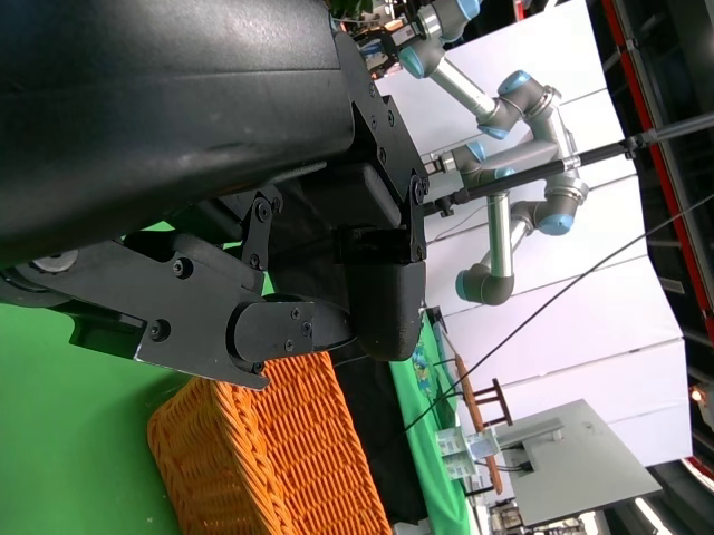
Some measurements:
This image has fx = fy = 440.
Of the pair the spot at (380, 468) and the spot at (55, 81), the one farther out is the spot at (380, 468).
In this image, the depth of the spot at (661, 158) is roughly 366.4 centimeters.
Comparing the spot at (196, 303) and the spot at (639, 360), the smaller distance from the camera belongs to the spot at (196, 303).
From the viewpoint of this photo, the spot at (485, 161) is 141.1 centimeters away.
The depth of the spot at (165, 487) is 27.7 centimeters.
The real-world distance between the spot at (380, 468) and the spot at (661, 158) is approximately 397.0 centimeters.
